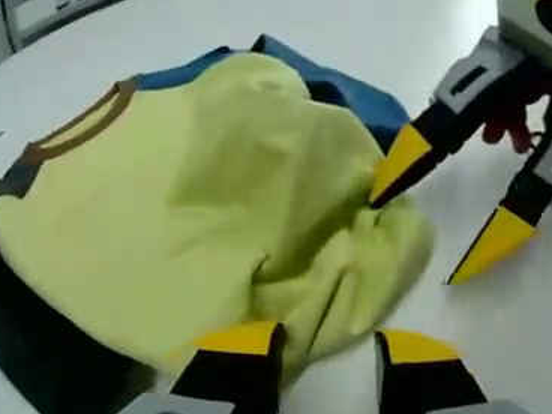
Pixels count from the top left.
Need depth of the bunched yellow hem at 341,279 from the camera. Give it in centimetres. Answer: 14.5 cm
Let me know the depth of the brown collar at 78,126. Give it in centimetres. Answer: 25.9 cm
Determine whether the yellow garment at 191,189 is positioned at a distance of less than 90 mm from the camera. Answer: no
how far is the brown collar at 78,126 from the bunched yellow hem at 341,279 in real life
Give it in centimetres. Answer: 27.4 cm
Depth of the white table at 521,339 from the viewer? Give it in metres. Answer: 0.112 m
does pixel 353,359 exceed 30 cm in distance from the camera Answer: no
